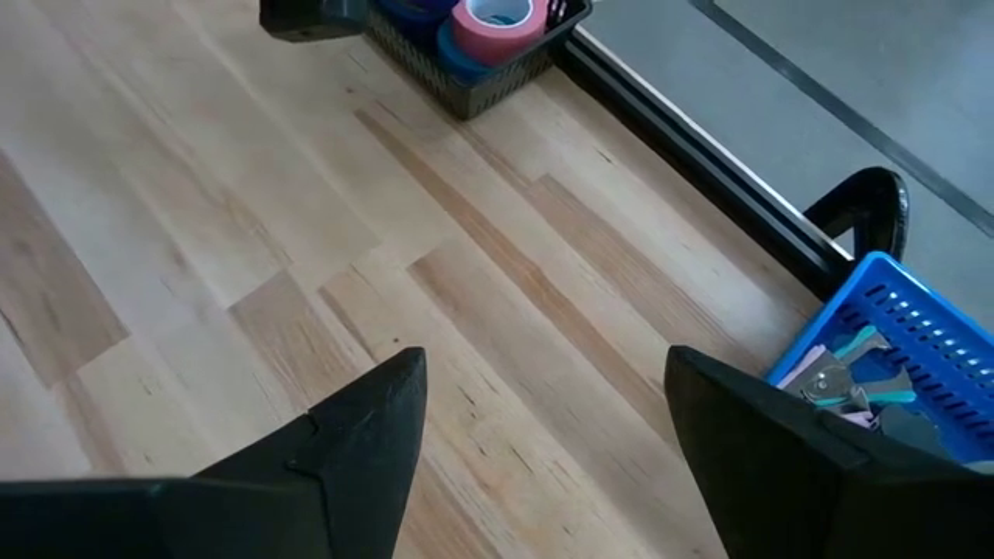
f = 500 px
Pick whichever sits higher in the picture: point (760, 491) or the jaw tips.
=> The jaw tips.
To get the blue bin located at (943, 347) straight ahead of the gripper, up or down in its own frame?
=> Down.
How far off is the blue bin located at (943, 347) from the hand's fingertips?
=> 27.4 centimetres.
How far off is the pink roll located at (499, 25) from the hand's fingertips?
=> 26.6 centimetres.
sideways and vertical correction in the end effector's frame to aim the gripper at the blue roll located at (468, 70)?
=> Left: 3.5 centimetres and up: 6.8 centimetres.
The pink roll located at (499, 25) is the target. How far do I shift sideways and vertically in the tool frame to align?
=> Left: 1.5 centimetres and up: 9.4 centimetres.
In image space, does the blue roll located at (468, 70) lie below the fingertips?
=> No.
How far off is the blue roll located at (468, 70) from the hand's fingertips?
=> 26.7 centimetres.
